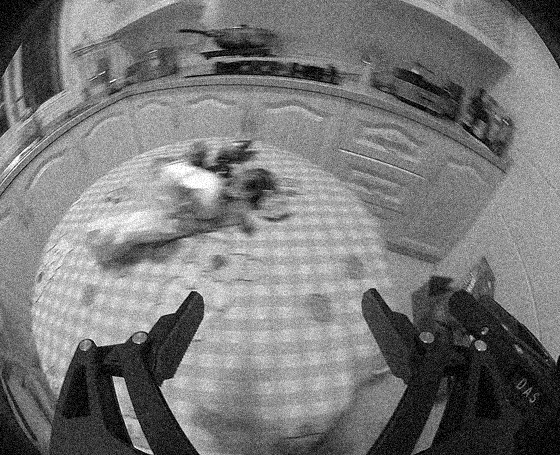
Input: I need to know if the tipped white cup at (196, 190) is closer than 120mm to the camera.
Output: nope
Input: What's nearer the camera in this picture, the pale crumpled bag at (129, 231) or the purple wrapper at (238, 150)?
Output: the pale crumpled bag
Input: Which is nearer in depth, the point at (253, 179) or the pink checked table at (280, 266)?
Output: the pink checked table at (280, 266)
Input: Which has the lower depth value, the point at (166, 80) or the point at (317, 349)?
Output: the point at (317, 349)
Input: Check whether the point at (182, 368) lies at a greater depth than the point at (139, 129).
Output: nope
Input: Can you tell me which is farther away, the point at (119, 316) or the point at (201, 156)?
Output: the point at (201, 156)
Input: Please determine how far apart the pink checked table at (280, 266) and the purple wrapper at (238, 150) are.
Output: 226mm
